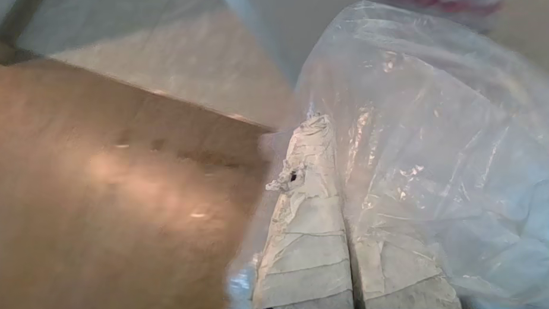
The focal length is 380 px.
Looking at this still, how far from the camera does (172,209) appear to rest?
38.85 inches

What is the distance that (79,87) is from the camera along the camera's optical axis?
49.74 inches

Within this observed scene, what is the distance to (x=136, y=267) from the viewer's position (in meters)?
0.969

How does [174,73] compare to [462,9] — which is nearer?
[462,9]

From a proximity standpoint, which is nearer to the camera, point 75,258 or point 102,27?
point 75,258

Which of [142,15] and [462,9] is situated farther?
[142,15]

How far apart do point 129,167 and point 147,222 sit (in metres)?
0.175

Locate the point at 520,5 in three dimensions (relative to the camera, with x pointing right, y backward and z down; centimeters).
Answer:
(57.1, -84.9, -34.8)

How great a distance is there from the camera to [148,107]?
1.132 meters

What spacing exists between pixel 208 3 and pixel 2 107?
0.804 metres

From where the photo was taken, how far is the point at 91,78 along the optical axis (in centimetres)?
125.9

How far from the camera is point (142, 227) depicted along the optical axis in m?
1.001

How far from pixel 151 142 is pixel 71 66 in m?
0.484

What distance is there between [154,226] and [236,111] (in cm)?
35.8

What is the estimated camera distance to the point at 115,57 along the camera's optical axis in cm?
125.4

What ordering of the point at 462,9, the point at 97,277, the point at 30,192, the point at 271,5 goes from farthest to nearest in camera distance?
the point at 30,192 → the point at 97,277 → the point at 462,9 → the point at 271,5

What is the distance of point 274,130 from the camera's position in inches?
37.83

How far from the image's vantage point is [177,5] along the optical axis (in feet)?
4.085

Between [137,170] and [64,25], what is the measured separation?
0.714 m

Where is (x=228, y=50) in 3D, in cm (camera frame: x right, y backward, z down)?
(-13.1, -110.5, -29.6)

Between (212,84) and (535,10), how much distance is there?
820 millimetres

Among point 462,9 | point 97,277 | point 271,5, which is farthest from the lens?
point 97,277

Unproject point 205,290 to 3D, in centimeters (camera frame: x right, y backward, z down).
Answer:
(-15.6, -88.3, 30.9)
